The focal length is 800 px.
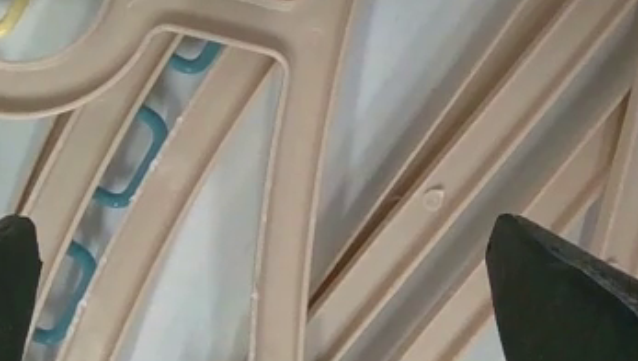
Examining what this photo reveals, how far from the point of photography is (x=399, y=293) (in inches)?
9.81

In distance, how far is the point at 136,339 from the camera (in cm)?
25.1

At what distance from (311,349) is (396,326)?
28 millimetres

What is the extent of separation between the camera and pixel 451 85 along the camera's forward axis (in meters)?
0.25

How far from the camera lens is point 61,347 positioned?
239 mm

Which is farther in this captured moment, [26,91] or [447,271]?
[447,271]

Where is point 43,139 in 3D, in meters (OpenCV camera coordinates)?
(-0.090, -0.013, 0.252)

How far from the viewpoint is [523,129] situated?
243 mm

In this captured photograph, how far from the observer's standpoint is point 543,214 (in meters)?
0.25

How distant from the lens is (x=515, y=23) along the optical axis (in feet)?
0.80

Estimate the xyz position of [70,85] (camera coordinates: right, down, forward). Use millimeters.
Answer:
(-68, -26, 213)

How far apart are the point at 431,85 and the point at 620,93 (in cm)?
5.7

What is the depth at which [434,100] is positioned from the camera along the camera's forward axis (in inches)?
9.80

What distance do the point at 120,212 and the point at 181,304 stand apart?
35 millimetres

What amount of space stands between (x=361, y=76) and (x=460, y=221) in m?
0.06

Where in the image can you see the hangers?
(295,37)

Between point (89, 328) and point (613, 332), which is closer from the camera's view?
point (613, 332)

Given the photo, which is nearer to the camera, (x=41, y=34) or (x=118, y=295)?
(x=118, y=295)
